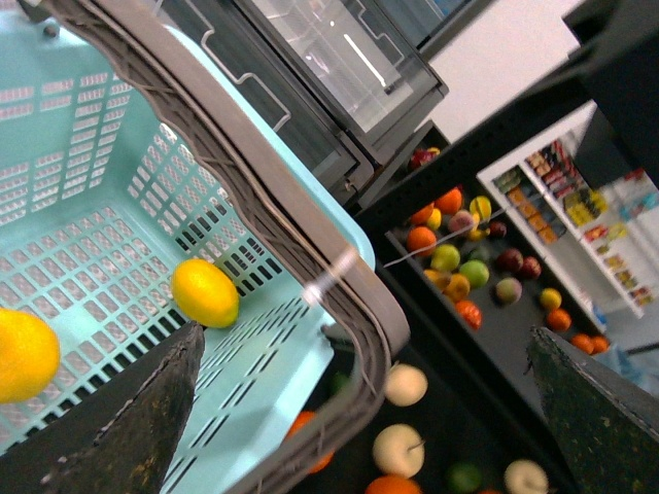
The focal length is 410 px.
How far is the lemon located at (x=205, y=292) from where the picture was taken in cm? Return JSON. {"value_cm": 41.2}
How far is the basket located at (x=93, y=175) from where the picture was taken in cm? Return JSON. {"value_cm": 40.9}
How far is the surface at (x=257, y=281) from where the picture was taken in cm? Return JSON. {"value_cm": 43.4}
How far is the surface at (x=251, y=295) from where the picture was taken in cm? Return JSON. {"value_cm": 44.4}
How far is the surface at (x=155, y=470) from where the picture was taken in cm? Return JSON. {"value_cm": 8.1}
